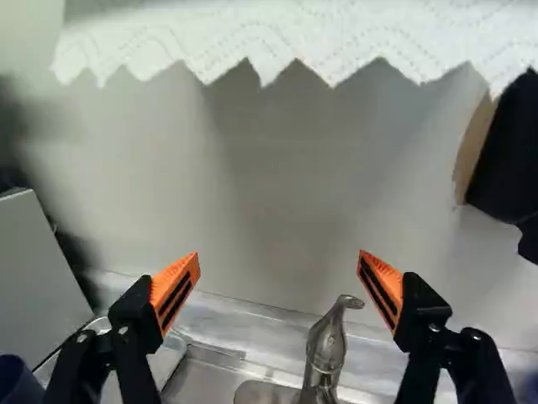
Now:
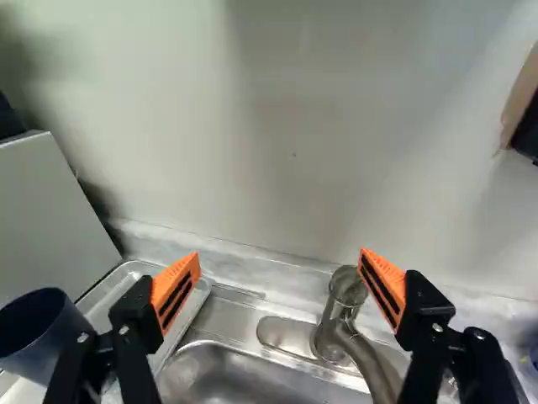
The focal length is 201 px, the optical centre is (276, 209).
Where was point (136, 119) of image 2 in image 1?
[119, 176]
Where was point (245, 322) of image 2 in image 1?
[222, 388]
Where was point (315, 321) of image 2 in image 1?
[297, 384]
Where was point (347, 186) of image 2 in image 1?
[321, 238]
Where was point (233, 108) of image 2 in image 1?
[210, 168]
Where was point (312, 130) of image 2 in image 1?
[283, 188]
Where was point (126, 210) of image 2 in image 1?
[103, 261]
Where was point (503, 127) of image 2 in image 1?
[455, 184]
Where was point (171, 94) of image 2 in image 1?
[153, 155]
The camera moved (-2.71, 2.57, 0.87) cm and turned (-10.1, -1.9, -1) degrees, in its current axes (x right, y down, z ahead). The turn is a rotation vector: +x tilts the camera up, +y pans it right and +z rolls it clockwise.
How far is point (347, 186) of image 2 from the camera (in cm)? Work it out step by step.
Same point in image 1: (321, 238)
Lens distortion: small
With the camera's turn undone = (321, 238) rotated by (10.1, 1.9, 1) degrees = (327, 203)
Shift in x = 327 − 347 = -20 px
Pixels from centre = 327 − 276 = 51 px
Depth = (focal length × move right − pixels from centre × move ahead) ÷ shift = (201 × (-2.71) − 51 × 0.87) ÷ (-20) = (-544.71 − 44.37) ÷ (-20) = -589.08 ÷ (-20) = 29.5 cm
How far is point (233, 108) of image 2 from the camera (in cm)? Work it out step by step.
Same point in image 1: (210, 168)
Lens distortion: small
With the camera's turn undone = (210, 168) rotated by (10.1, 1.9, 1) degrees = (215, 129)
Shift in y = 129 − 108 = 21 px
Pixels from centre = 129 − 209 = -80 px
Depth = (focal length × move down − pixels from centre × move ahead) ÷ shift = (201 × 2.57 − (-80) × 0.87) ÷ 21 = (516.57 − (-69.6)) ÷ 21 = 586.17 ÷ 21 = 27.9 cm
